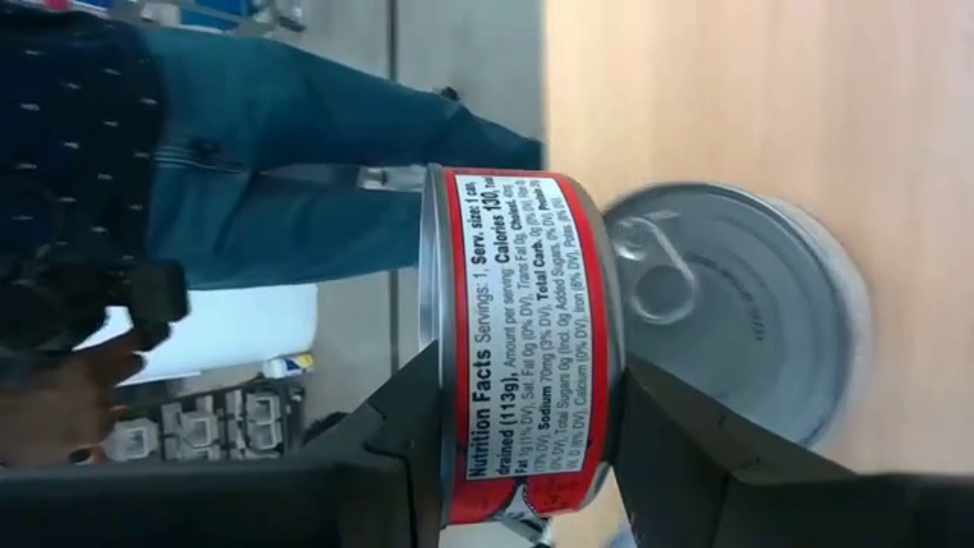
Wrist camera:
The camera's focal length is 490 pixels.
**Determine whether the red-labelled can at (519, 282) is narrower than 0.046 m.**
Yes

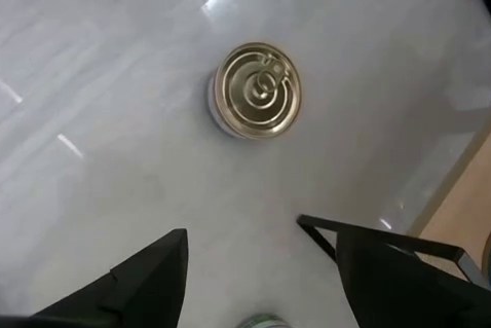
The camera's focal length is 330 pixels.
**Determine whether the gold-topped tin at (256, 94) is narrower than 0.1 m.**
Yes

